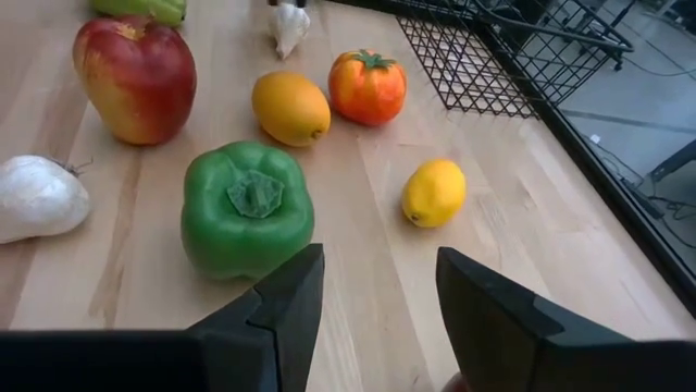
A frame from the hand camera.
The sideways correction needed to align the end effector with the green pepper at x=247, y=212 is 65 mm to the left.
The fingertips would draw even with the yellow lemon at x=433, y=195 after a forward move of 170 mm.
The sideways correction needed to align the end effector with the yellow lemon at x=433, y=195 is 56 mm to the right.
Only counting the approach direction, the green pepper at x=247, y=212 is forward of the fingertip plane by 75 mm.
